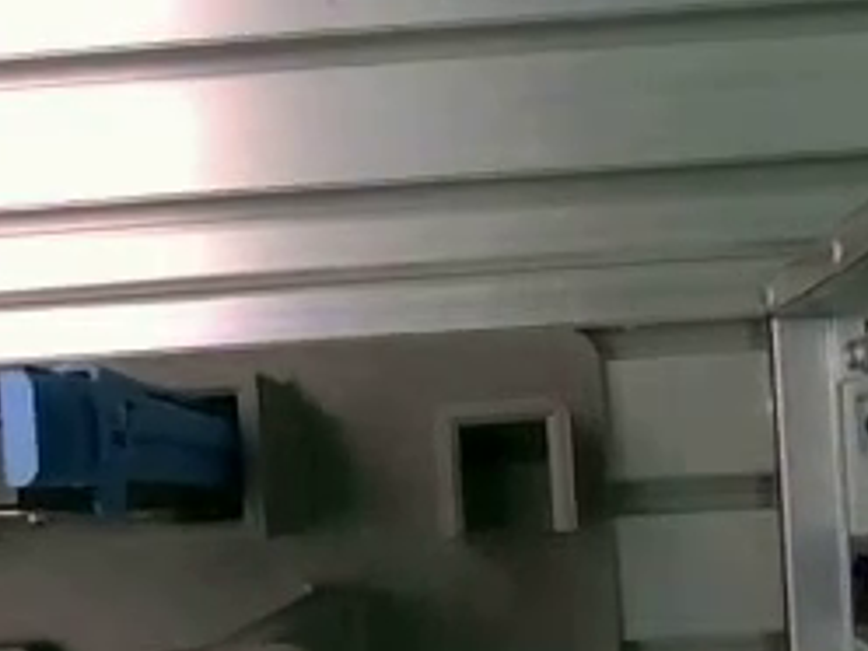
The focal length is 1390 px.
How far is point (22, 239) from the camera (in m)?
0.360
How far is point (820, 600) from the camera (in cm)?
33.5
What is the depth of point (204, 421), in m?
0.291
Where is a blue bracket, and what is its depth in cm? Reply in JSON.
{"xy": [99, 442], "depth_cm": 20.9}
